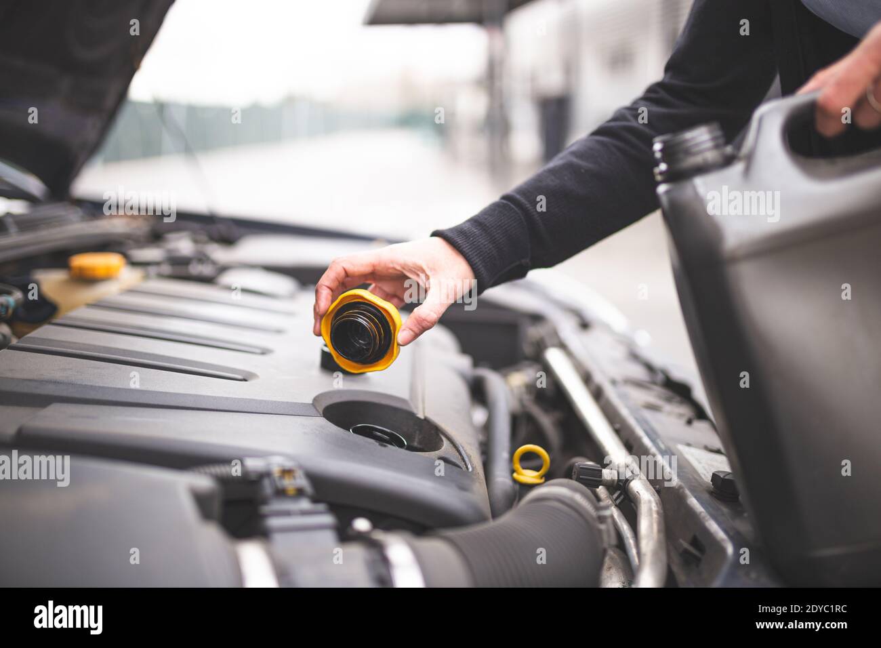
Q: distance from the oil filler opening located at (385,425) to the black air intake hose located at (520,545) in millimetres?
A: It comes to 241 mm.
Q: need width of the yellow oil filler cap located at (361,331)
I need it in millimetres.
A: I'd put it at 63 mm.
Q: The black air intake hose located at (520,545) or the metal pipe located at (621,459): which one is nearer the camera?
A: The black air intake hose.
Q: Measure the oil filler opening for me, longest side. I need it in millimetres.
A: About 102 mm.
Q: How far away from the viewer does the oil filler opening sit in millimetres?
A: The depth is 843 mm.
Q: How far away from the viewer does the yellow oil filler cap located at (361,331) sit in millimetres?
A: About 816 mm from the camera.
